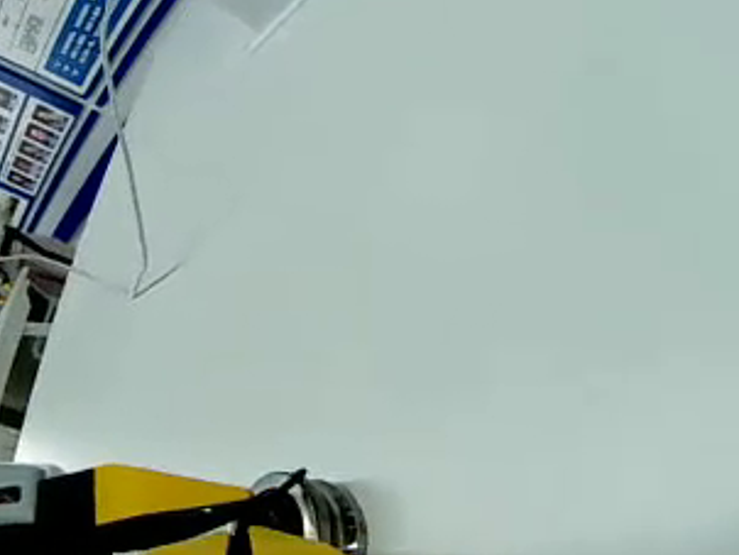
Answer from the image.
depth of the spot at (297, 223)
Roughly 23.1 centimetres from the viewpoint.
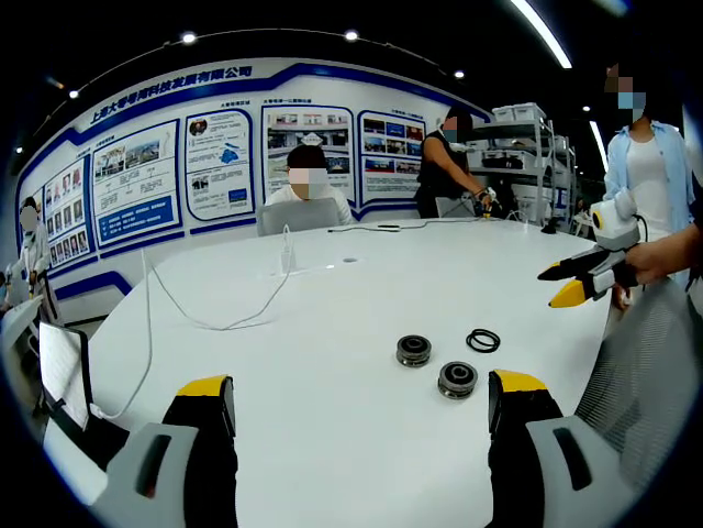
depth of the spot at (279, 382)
Roughly 23.0 centimetres from the viewpoint.
